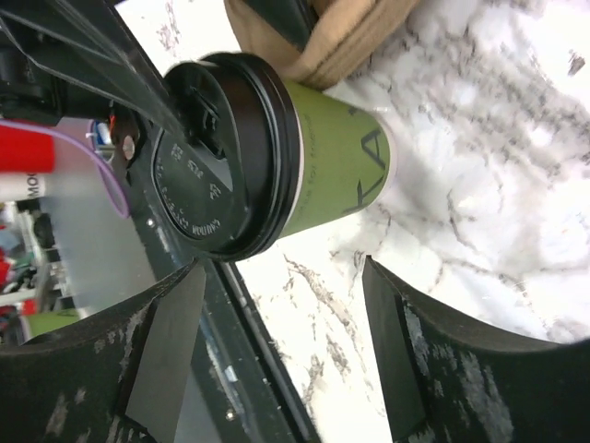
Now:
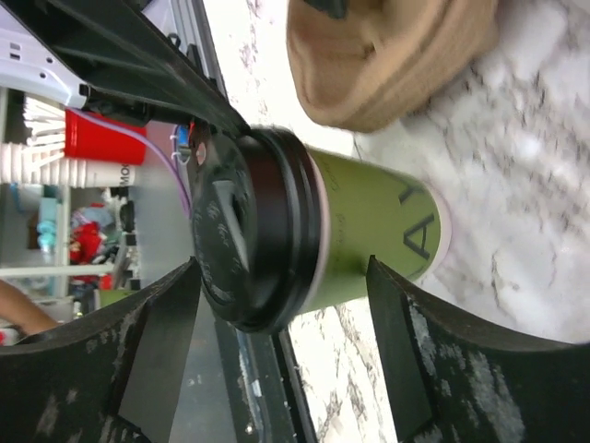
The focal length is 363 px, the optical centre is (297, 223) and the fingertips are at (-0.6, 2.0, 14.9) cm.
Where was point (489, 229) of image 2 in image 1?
[442, 174]
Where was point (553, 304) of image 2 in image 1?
[504, 226]
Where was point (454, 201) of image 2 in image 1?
[407, 152]
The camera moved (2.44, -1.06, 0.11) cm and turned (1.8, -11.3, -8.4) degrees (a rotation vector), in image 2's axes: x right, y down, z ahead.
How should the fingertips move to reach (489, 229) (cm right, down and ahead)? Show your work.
In image 1: (442, 174)
Lens distortion: small
With the camera's turn undone = (442, 174) rotated by (-1.8, 11.3, 8.4) degrees = (538, 210)
Shift in x = 538 - 489 = 49 px
Pixels from centre = 538 - 297 = 241 px
Depth = (focal length * move right - pixels from centre * move ahead) / shift = (363 * 2.44 - 241 * 0.11) / 49 = (885.72 - 26.51) / 49 = 859.21 / 49 = 17.5 cm
Right of the camera = (x - centre x) * depth / focal length = (489 - 297) * 17.5 / 363 = 9.3 cm
Down from the camera = (y - centre y) * depth / focal length = (229 - 223) * 17.5 / 363 = 0.3 cm
Offset = (right, down, depth) - fingertips = (9.3, 0.3, 17.5) - (-0.6, 2.0, 14.9) = (9.9, -1.7, 2.6) cm
Would the fingertips close on that exact spot? no
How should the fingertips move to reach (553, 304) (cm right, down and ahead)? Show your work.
In image 1: (504, 226)
Lens distortion: small
With the camera's turn undone = (504, 226) rotated by (-1.8, 11.3, 8.4) degrees = (609, 279)
Shift in x = 609 - 553 = 56 px
Pixels from centre = 609 - 297 = 312 px
Depth = (focal length * move right - pixels from centre * move ahead) / shift = (363 * 2.44 - 312 * 0.11) / 56 = (885.72 - 34.32) / 56 = 851.4 / 56 = 15.2 cm
Right of the camera ≈ 10.9 cm
Down from the camera ≈ 3.4 cm
Offset = (right, down, depth) - fingertips = (10.9, 3.4, 15.2) - (-0.6, 2.0, 14.9) = (11.5, 1.4, 0.3) cm
Would the fingertips close on that exact spot? no
